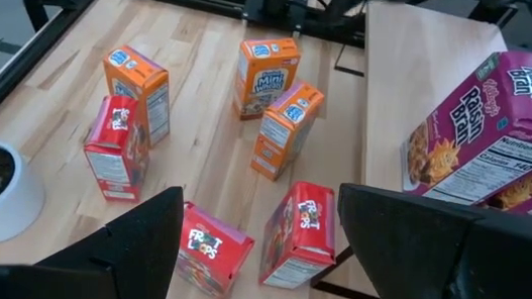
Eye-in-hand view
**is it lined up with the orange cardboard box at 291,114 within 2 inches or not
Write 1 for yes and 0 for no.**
0

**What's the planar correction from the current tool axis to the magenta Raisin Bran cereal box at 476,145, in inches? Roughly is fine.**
It's 7 inches to the right and 1 inch down in the gripper's frame.

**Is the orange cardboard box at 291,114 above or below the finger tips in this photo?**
In the photo, the orange cardboard box at 291,114 is above the finger tips.

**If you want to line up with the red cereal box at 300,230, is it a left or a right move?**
For the red cereal box at 300,230, it's right.

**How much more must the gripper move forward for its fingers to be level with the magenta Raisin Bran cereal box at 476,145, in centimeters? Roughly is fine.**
Looks like 12 centimeters.

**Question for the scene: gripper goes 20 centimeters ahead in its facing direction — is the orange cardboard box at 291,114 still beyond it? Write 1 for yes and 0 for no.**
1

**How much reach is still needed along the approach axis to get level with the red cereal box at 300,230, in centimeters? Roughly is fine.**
Looks like 16 centimeters.

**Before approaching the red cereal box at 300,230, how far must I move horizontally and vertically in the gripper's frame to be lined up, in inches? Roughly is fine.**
The in-plane displacement from the gripper axis to the red cereal box at 300,230 amounts to 2 inches to the right and 5 inches down.

